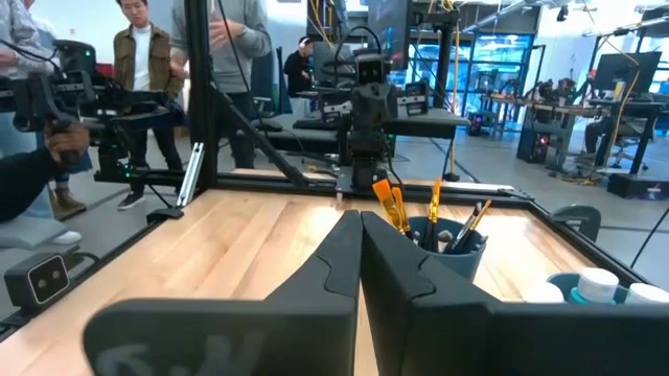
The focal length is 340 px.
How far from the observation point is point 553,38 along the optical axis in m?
4.633

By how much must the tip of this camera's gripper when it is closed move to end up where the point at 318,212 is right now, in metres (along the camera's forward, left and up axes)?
(0.567, 0.038, -0.027)

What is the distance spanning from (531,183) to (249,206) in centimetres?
388.2

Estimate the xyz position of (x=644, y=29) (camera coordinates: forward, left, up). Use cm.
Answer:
(389.7, -363.0, 185.9)

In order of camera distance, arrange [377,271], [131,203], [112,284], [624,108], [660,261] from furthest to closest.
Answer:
[624,108] > [131,203] > [660,261] > [112,284] > [377,271]

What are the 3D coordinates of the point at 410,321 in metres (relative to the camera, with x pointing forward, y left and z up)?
(0.057, -0.013, -0.022)

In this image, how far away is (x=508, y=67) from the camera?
16.183 ft

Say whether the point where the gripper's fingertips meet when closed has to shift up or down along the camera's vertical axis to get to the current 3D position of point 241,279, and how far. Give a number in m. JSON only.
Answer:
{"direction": "down", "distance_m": 0.100}

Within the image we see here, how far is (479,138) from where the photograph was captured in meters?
5.614

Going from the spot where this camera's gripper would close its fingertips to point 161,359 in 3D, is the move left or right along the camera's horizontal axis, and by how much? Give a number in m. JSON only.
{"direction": "left", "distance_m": 0.029}

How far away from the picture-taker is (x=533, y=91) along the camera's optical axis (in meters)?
4.560

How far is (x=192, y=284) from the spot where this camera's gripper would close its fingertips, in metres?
0.386

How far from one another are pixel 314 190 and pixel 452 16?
96.2 cm

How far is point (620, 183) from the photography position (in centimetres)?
346.2

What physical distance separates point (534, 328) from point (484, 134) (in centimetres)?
601.5

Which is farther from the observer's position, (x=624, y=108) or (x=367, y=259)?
(x=624, y=108)

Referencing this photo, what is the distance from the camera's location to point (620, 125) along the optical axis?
3678 millimetres

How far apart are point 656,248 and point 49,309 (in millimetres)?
3309

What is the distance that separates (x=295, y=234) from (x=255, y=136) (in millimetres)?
266

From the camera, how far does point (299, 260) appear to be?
499mm

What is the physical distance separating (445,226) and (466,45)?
213.78 inches

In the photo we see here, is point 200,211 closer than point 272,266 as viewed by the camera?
No

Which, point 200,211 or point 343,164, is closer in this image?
point 200,211

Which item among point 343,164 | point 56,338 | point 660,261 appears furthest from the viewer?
point 660,261

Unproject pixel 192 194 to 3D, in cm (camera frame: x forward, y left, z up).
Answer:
(70.6, 29.2, -1.1)

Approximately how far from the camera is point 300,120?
1.263 meters

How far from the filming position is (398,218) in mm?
321
